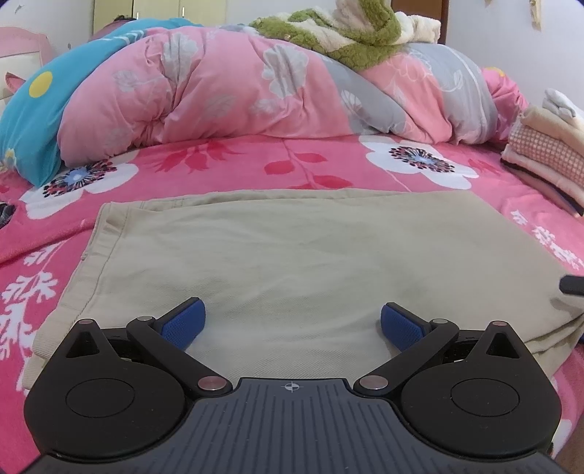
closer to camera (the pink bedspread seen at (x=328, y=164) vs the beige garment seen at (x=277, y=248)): The beige garment.
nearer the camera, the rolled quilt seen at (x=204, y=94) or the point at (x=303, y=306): The point at (x=303, y=306).
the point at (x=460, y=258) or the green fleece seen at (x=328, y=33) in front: The point at (x=460, y=258).
